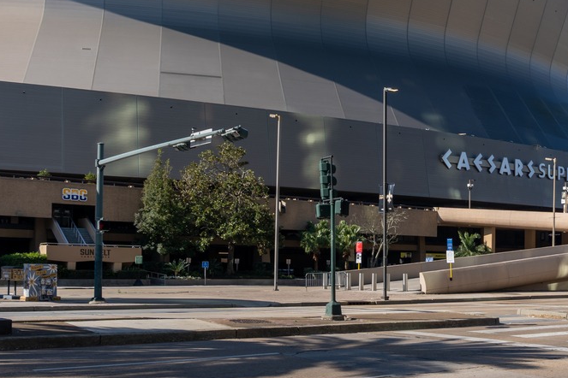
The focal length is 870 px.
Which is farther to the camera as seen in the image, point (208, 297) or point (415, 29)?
point (415, 29)

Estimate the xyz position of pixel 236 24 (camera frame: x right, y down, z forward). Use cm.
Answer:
(-383, -1319, 6974)

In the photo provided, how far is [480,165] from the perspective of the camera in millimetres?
71580

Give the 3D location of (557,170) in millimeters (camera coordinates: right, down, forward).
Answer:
(24485, -1579, 76271)

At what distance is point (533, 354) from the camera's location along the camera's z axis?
15712mm

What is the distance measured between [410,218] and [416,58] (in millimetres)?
17489

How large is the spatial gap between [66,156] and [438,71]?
1360 inches

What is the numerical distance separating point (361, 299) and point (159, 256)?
25934mm

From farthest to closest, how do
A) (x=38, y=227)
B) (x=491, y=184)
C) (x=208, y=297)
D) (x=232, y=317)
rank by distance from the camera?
1. (x=491, y=184)
2. (x=38, y=227)
3. (x=208, y=297)
4. (x=232, y=317)

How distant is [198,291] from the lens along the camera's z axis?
44.2 m

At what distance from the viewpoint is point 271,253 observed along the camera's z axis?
6494 centimetres

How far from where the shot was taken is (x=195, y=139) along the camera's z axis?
110 ft

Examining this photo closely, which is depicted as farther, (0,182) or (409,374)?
(0,182)

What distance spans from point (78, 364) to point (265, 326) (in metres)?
6.51

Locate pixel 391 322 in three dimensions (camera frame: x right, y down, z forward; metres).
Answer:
(2.64, 3.29, 21.51)

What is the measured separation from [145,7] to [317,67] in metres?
14.1

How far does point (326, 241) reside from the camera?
59215 millimetres

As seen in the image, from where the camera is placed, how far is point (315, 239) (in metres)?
59.2

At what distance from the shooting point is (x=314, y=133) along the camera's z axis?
6438 cm

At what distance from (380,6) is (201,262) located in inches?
1118

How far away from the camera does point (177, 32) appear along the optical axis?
67.3 m

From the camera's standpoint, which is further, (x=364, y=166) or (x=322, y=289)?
(x=364, y=166)

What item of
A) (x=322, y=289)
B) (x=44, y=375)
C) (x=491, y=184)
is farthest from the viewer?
(x=491, y=184)
